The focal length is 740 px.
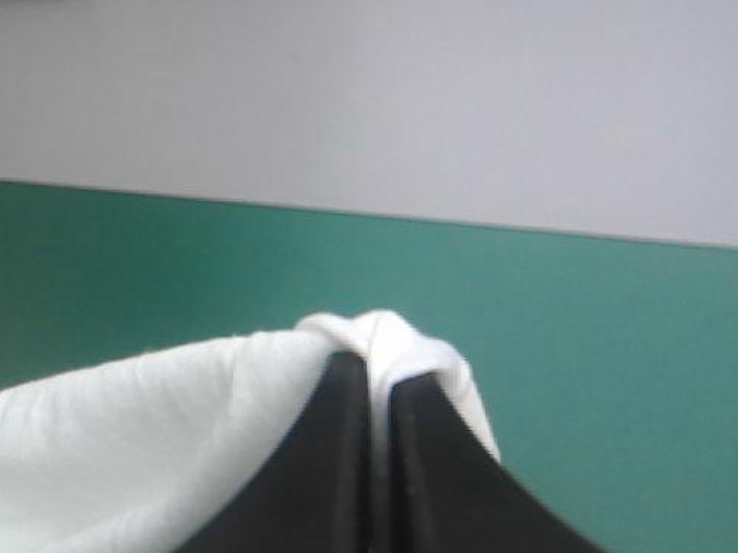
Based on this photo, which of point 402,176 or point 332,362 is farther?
point 402,176

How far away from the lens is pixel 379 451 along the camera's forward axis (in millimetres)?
110

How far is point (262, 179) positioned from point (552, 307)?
0.863 ft

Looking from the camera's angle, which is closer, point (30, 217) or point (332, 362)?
point (332, 362)

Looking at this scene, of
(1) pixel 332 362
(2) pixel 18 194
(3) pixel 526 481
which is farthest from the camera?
(2) pixel 18 194

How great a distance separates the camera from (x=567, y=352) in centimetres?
55.3

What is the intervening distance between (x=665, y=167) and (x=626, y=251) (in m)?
0.108

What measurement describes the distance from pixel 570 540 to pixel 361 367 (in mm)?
46

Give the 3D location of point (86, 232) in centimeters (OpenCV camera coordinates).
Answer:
(-22.9, -3.6, 60.2)

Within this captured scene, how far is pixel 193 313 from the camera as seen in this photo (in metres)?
0.563

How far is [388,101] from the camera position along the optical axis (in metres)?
0.694

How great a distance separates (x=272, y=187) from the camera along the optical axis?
631 millimetres

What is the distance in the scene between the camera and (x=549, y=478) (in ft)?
1.652

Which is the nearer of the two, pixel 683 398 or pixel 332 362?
pixel 332 362

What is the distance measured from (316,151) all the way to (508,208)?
17.6 cm

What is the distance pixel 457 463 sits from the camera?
0.086 m

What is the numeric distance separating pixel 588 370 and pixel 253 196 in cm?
30.0

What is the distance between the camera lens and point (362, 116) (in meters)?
0.681

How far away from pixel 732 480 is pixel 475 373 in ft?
0.580

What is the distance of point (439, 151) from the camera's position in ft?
2.162

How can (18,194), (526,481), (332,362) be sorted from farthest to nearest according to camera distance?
(18,194), (526,481), (332,362)

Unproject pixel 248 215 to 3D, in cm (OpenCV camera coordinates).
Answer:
(-10.0, -5.1, 61.3)

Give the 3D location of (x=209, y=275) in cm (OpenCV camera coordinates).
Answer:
(-12.4, -0.1, 58.1)
